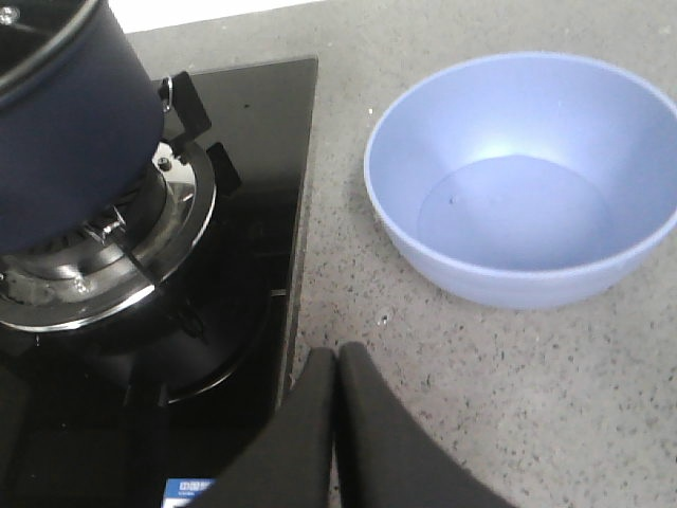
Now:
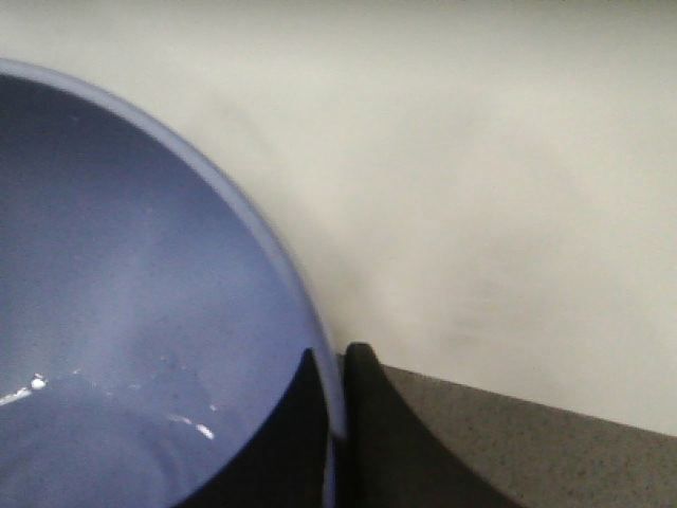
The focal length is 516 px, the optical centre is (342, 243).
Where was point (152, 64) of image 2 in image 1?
out of view
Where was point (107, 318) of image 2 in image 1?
out of view
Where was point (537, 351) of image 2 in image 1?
out of view
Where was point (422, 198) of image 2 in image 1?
out of view
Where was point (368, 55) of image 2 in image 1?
out of view
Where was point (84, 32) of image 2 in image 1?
out of view
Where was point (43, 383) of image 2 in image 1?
out of view
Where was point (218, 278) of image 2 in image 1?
out of view
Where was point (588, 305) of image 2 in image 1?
out of view
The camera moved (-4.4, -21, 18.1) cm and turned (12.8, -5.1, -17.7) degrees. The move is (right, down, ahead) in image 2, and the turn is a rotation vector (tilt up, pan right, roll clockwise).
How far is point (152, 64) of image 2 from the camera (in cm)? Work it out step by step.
Match in image 1: out of view, so can't triangulate
Depth ≈ 31.5 cm
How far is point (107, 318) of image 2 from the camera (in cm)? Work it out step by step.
Match in image 1: out of view, so can't triangulate
Depth ≈ 15.2 cm
